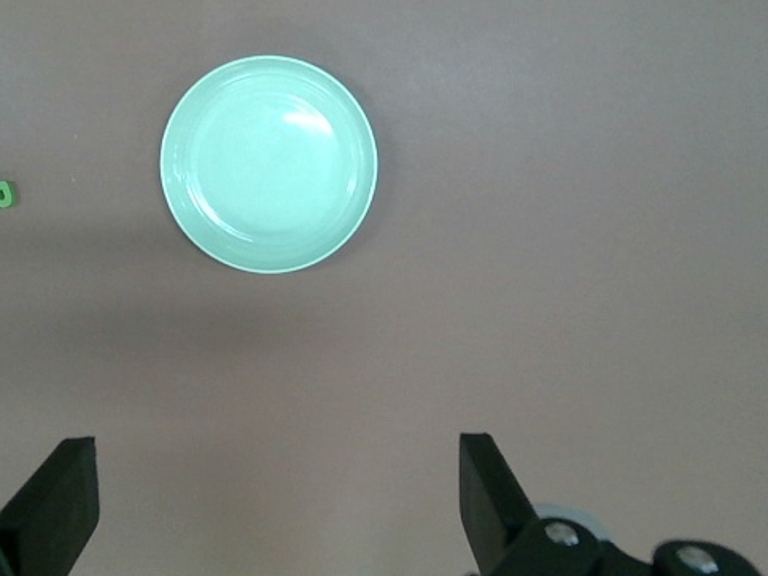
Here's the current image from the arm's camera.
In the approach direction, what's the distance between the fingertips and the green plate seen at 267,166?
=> About 0.431 meters.
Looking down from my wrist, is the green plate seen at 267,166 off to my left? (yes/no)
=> Yes.
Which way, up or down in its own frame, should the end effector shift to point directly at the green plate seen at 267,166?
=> Up.
